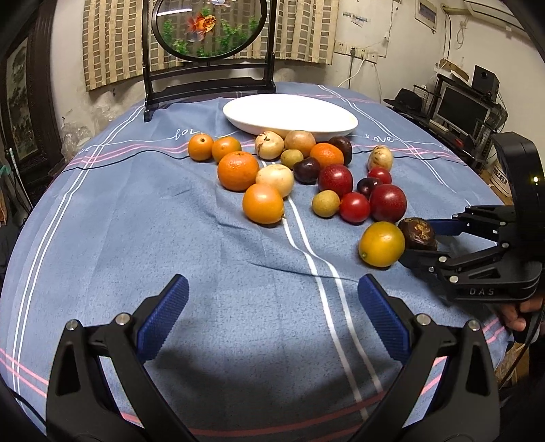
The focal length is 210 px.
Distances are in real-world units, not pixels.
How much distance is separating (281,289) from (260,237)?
0.047m

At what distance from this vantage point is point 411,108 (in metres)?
1.015

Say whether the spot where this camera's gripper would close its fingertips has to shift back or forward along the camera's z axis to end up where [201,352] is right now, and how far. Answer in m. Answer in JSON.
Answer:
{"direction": "back", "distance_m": 0.024}

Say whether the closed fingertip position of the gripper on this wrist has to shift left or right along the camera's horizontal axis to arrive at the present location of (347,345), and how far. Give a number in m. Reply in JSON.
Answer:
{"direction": "right", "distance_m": 0.050}

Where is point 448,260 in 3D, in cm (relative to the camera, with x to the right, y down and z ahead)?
(13.7, 3.5, 11.7)

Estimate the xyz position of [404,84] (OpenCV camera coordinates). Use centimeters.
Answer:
(100.4, -99.2, 112.0)

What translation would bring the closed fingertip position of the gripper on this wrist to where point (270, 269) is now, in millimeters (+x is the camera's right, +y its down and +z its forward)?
(-1, 6, 25)

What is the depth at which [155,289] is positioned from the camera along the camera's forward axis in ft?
0.443

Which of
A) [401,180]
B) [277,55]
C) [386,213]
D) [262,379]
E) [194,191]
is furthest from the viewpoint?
[277,55]

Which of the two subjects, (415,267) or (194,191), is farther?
(194,191)

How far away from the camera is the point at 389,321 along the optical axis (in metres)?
0.070

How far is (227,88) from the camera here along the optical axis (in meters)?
0.497

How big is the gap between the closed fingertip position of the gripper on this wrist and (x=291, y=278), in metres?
0.026

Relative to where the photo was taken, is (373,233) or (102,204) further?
(102,204)

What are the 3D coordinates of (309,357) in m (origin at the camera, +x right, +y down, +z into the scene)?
(0.023, 0.089, 0.108)

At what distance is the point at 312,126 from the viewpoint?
37.3 centimetres

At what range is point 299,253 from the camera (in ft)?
0.505

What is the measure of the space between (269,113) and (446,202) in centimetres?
37.2

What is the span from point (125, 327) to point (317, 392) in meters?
0.109

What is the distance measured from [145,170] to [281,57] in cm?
109.0

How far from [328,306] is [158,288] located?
127 mm

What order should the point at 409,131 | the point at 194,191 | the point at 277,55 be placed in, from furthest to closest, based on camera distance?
the point at 277,55 > the point at 409,131 > the point at 194,191

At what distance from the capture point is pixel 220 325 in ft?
0.399

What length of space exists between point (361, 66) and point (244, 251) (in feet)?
4.848

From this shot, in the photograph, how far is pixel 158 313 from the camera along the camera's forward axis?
0.073 metres

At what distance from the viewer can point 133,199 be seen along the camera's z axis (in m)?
0.204

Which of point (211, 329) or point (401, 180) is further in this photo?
point (401, 180)
